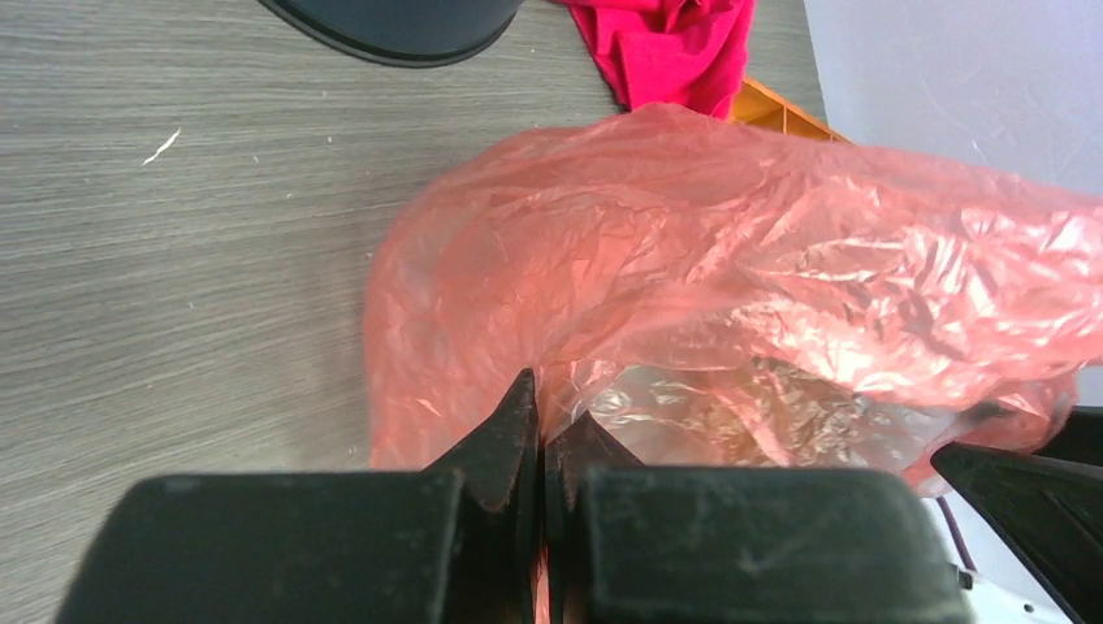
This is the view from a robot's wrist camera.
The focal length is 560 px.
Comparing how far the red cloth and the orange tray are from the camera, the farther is the orange tray.
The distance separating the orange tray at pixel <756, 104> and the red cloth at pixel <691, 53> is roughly 108 millimeters.
